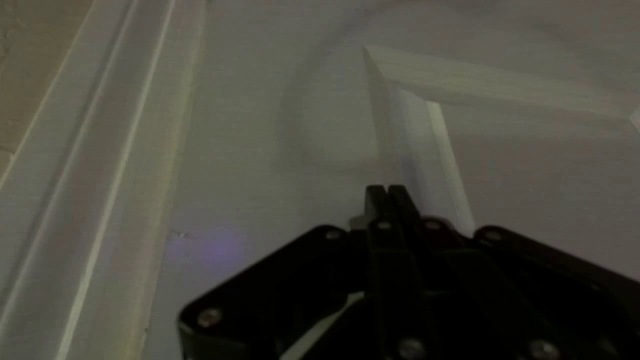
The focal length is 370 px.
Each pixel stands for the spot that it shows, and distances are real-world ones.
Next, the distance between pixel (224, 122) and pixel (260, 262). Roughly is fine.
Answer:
approx. 0.12 m
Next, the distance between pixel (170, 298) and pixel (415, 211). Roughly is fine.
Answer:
approx. 0.11 m
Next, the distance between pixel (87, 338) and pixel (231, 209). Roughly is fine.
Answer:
approx. 0.08 m
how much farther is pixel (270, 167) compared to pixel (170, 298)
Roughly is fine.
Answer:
approx. 0.04 m
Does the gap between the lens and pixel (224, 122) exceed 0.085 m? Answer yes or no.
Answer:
yes
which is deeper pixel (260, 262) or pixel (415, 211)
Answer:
pixel (415, 211)
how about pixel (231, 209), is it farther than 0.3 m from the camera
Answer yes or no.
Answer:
no
